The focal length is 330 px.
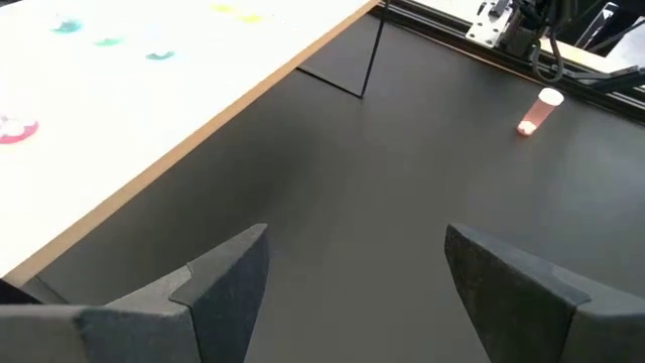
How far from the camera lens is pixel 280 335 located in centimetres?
25.6

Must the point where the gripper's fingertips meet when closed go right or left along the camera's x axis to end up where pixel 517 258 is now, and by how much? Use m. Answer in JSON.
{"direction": "right", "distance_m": 0.035}

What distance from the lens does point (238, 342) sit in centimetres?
8.2

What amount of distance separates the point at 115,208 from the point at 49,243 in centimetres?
2.8

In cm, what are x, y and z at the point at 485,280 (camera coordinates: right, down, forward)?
(4.1, 2.5, 8.3)

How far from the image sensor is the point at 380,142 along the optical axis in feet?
1.335

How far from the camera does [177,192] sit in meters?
0.324

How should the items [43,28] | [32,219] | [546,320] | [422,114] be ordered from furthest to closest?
[422,114]
[43,28]
[32,219]
[546,320]

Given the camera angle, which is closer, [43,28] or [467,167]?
[43,28]

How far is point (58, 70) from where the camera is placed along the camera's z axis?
0.195 m

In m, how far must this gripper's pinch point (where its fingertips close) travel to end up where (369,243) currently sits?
0.213

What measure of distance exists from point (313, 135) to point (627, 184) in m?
0.410

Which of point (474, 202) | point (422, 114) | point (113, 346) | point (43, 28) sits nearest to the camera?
point (113, 346)

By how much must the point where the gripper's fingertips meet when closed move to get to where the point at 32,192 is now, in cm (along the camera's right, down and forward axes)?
(-13.8, -1.6, 3.2)

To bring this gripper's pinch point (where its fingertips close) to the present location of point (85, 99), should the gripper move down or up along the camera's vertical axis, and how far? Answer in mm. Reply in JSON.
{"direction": "up", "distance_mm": 67}

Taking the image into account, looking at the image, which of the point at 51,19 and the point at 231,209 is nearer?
the point at 51,19

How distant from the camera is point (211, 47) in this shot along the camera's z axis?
0.746ft

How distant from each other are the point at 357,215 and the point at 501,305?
0.259m

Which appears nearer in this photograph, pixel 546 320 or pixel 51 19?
pixel 546 320

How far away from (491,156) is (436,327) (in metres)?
0.242

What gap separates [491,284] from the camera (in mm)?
81

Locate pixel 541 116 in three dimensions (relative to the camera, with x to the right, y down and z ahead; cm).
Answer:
(28.7, -9.0, 42.8)

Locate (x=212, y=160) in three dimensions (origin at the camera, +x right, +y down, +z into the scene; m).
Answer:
(-0.123, -0.026, 0.355)

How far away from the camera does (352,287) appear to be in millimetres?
287

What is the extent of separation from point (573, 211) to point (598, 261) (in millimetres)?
63

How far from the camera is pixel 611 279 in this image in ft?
1.072
